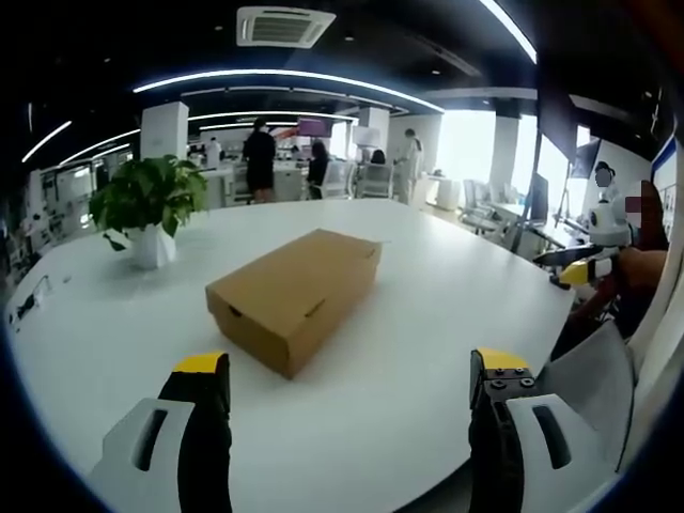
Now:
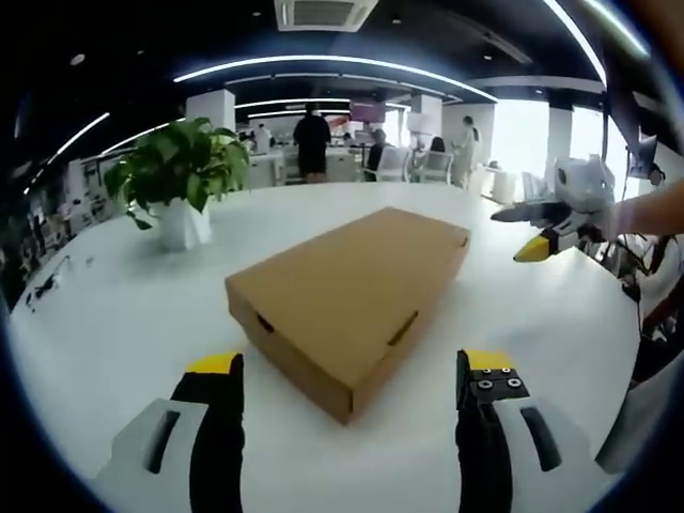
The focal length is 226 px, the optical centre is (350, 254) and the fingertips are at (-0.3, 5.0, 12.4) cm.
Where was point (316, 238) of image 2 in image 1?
[267, 255]
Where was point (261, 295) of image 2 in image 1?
[234, 294]
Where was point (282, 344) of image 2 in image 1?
[247, 322]
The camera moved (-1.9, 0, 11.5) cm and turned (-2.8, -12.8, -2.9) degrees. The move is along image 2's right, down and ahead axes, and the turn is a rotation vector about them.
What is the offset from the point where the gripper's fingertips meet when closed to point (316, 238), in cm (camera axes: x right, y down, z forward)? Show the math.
Match in image 1: (267, 255)
Lens distortion: small
Corrected for the turn = (267, 255) rotated by (2.8, 12.8, 2.9) degrees = (321, 241)
Shift in x = 321 - 316 = 5 px, too small to triangulate
Depth: about 26.7 cm
Right of the camera = (x - centre x) * depth / focal length = (316 - 350) * 26.7 / 226 = -4.0 cm
Down from the camera = (y - centre y) * depth / focal length = (238 - 254) * 26.7 / 226 = -1.9 cm
From the fingertips = (right, down, depth) - fingertips = (-4.0, -1.9, 26.7) - (-0.3, 5.0, 12.4) = (-3.7, -6.9, 14.3) cm
Between the fingers? no
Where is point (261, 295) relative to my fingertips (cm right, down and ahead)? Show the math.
Match in image 1: (234, 294)
Lens distortion: too large to triangulate
Depth: about 17.3 cm
Right of the camera: about -7.3 cm
Down from the camera: about 3.3 cm
From the fingertips = (right, down, depth) - fingertips = (-7.3, 3.3, 17.3) - (-0.3, 5.0, 12.4) = (-7.0, -1.7, 4.9) cm
Between the fingers? no
